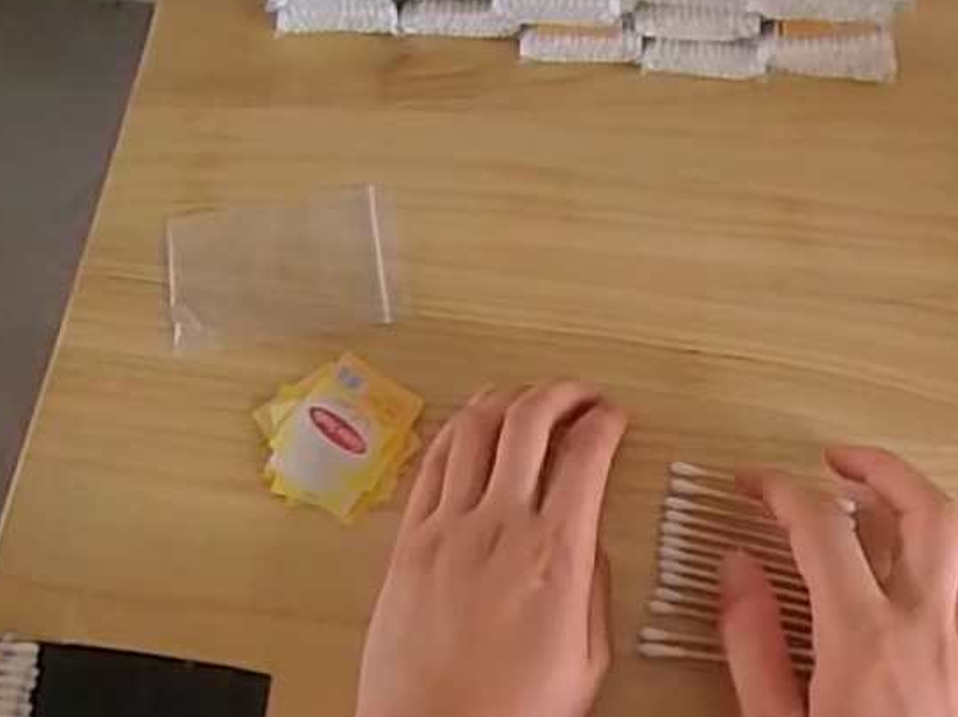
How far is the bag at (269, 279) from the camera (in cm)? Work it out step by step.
Edge pixels: (167, 288), (396, 252)
Physical size ≈ 10.4 cm
Size in pixels = √((396 - 167)² + (288 - 252)²) = 232 px
Focal length ≈ 980 px
Depth = focal length × physical size / size in pixels = 980 × 10.4 / 232 = 43.9 cm
